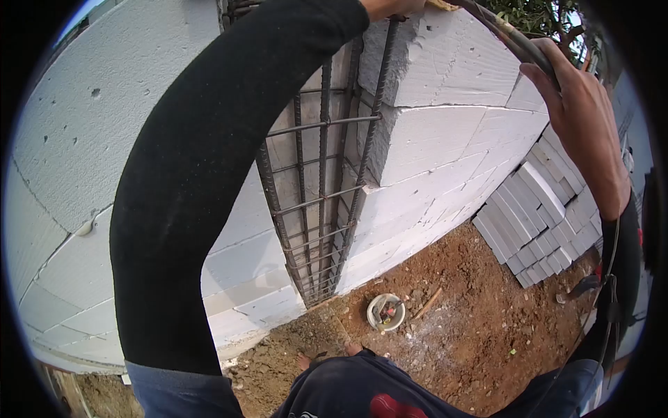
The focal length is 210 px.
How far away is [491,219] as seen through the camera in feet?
4.92

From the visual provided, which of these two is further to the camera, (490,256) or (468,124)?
(490,256)

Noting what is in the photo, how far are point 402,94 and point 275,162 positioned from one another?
0.857 ft

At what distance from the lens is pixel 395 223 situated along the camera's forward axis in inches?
28.39

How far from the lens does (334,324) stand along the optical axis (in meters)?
1.31

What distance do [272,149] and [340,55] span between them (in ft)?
0.67

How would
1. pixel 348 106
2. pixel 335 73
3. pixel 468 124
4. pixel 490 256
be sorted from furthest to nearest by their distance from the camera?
1. pixel 490 256
2. pixel 468 124
3. pixel 348 106
4. pixel 335 73

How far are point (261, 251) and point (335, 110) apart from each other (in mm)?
319

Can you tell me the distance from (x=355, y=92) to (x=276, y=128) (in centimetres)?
15.0

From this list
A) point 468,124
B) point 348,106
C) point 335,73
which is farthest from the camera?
point 468,124

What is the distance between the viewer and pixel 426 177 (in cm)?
53.0

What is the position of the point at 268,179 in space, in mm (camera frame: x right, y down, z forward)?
(-89, -58, 288)

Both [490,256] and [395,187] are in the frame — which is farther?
[490,256]

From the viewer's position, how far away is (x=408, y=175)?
47.5 cm

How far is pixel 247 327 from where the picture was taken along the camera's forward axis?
39.15 inches

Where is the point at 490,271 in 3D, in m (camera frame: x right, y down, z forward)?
(1.396, 0.443, 1.459)

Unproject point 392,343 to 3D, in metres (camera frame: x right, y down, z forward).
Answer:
(0.413, 0.838, 1.249)

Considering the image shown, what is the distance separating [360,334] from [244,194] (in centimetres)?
133.8

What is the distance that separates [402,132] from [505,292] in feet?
6.10

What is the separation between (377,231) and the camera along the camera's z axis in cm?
68.5

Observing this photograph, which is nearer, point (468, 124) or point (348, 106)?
point (348, 106)

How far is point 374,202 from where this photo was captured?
50.5 centimetres

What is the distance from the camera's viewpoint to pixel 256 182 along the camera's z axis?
0.28 m
